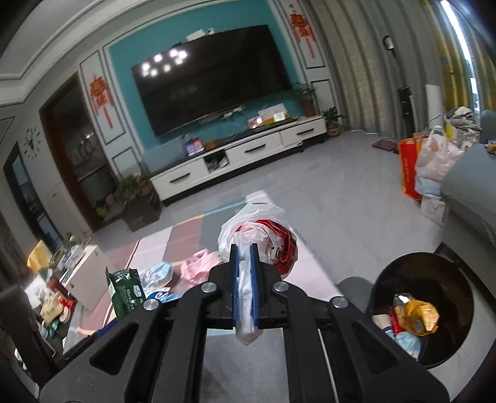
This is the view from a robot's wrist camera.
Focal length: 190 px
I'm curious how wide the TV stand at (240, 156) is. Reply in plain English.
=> Looks like 0.384 metres.
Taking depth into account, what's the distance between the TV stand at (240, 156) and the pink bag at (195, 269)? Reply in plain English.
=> Roughly 1.735 metres in a straight line.
